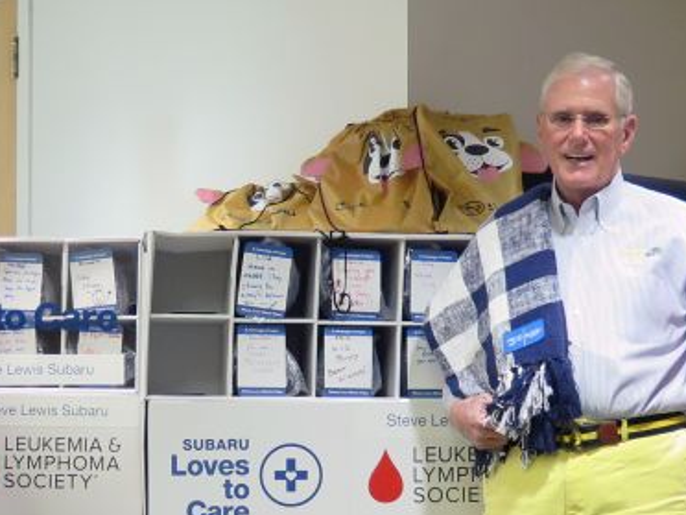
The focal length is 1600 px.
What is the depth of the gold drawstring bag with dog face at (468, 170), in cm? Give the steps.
Edge pixels: (464, 112), (464, 234)
Actual size ≈ 28.6 cm
Apparent size = 234 - 112 = 122 px
Depth = focal length · actual size / apparent size = 1600 · 28.6 / 122 = 375.1 cm
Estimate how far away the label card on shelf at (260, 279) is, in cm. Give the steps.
Edge pixels: (265, 239), (265, 319)
Actual size ≈ 16.3 cm
Apparent size = 319 - 239 = 80 px
Depth = focal length · actual size / apparent size = 1600 · 16.3 / 80 = 326.0 cm
